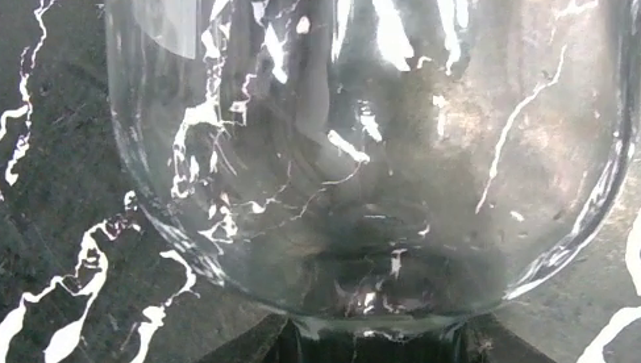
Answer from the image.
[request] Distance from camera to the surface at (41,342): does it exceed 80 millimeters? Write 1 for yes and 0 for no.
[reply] 1
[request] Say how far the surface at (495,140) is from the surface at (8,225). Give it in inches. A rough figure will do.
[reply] The distance separating the surface at (495,140) and the surface at (8,225) is roughly 6 inches.
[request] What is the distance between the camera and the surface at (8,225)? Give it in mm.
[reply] The surface at (8,225) sits 172 millimeters from the camera.
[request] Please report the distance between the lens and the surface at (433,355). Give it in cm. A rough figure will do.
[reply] The distance between the lens and the surface at (433,355) is 11 centimeters.
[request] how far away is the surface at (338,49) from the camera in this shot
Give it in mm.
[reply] The distance between the lens and the surface at (338,49) is 86 millimeters.
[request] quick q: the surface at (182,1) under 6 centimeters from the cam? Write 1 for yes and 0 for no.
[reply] 0
